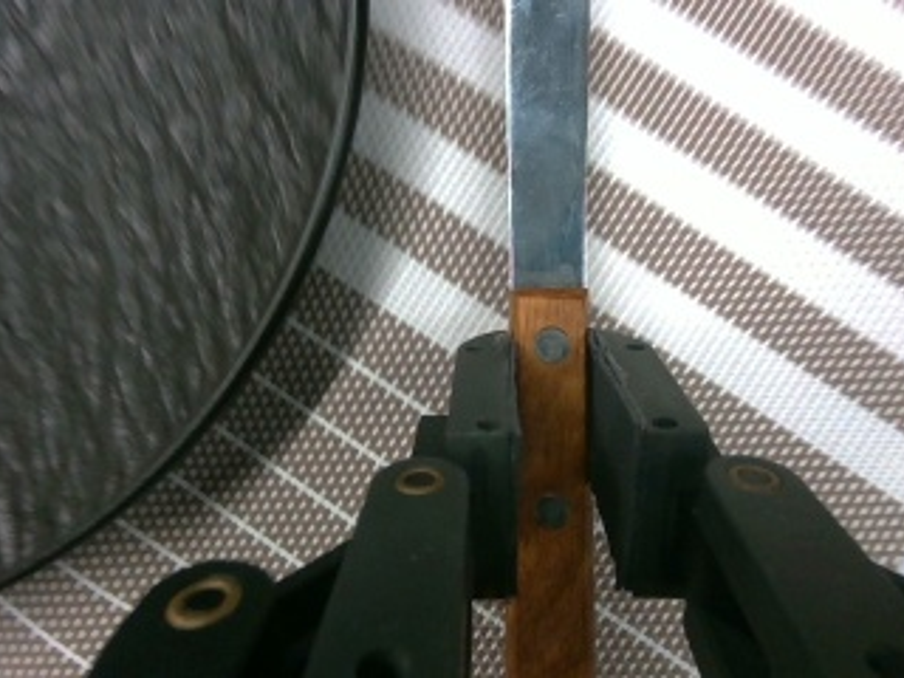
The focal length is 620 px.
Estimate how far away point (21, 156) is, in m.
0.122
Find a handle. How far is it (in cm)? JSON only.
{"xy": [552, 467], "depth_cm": 9.4}
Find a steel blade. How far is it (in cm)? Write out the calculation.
Location: (549, 142)
Opposite edges: (509, 144), (586, 144)
Apparent size = 586 - 509 = 77 px
Actual size ≈ 1.2 cm
Depth = focal length × actual size / apparent size = 620 × 1.2 / 77 = 9.7 cm
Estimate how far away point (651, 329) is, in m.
0.124
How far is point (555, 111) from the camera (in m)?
0.099
